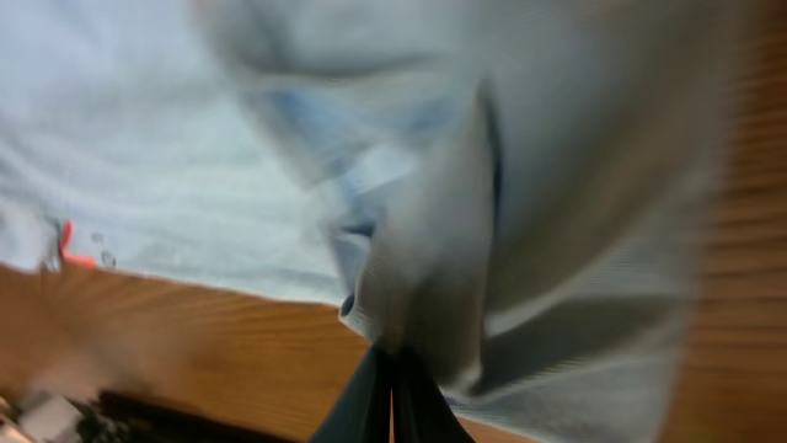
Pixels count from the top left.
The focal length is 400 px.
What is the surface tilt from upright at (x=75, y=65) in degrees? about 84 degrees
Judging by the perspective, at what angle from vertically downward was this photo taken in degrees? about 42 degrees
